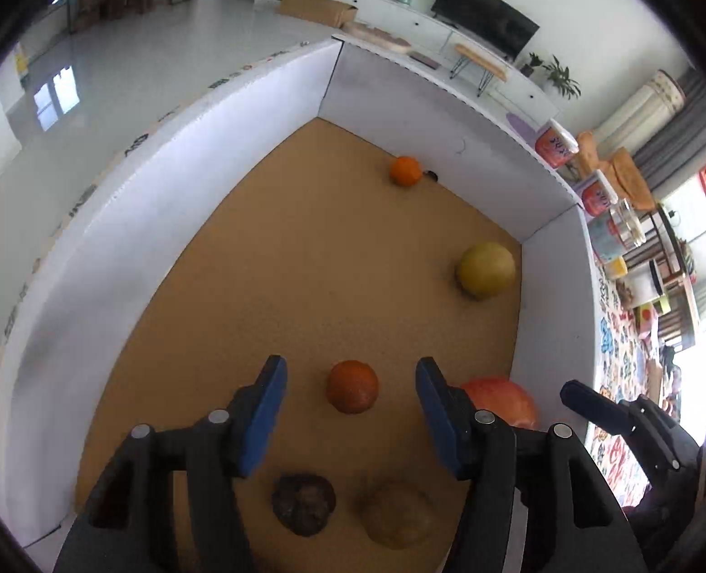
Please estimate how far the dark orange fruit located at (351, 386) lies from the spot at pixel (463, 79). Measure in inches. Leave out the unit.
107

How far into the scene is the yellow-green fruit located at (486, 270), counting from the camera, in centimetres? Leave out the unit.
21

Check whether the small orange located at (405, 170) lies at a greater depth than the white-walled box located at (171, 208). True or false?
True.

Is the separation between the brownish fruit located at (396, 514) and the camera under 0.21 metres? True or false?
True.

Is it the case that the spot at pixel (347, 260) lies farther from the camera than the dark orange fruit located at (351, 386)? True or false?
True.

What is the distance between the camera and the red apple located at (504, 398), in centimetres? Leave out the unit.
14

